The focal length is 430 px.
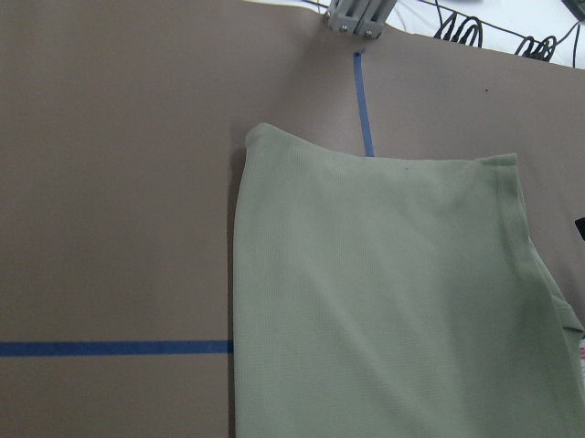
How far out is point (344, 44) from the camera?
51.3 centimetres

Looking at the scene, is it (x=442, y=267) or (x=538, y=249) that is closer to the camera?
(x=442, y=267)

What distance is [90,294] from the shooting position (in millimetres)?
321

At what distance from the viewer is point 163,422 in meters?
0.300

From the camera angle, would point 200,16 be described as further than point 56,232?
Yes

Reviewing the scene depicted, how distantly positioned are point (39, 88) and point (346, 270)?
32.1 cm

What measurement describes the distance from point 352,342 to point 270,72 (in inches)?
11.59

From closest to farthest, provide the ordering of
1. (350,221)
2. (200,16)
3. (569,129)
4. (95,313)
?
1. (95,313)
2. (350,221)
3. (200,16)
4. (569,129)

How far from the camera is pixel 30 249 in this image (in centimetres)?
32.2

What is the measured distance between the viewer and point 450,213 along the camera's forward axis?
1.476ft

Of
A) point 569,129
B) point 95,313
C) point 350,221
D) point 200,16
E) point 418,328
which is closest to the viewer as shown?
point 95,313

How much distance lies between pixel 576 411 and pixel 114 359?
415mm

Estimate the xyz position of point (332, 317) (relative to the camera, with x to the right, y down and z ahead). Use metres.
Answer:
(0.034, 0.082, 0.365)

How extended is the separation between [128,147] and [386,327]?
27.9 cm

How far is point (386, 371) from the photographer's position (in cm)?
35.9

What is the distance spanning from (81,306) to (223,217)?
0.132m

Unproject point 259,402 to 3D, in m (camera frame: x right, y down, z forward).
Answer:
(-0.025, 0.137, 0.319)

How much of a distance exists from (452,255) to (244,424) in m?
0.257

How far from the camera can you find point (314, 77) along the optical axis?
0.478 m

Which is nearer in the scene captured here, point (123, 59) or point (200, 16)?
point (123, 59)

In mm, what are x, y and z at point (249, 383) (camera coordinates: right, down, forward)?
(-33, 124, 323)

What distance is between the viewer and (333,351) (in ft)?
1.155

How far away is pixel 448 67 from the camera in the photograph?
550 mm
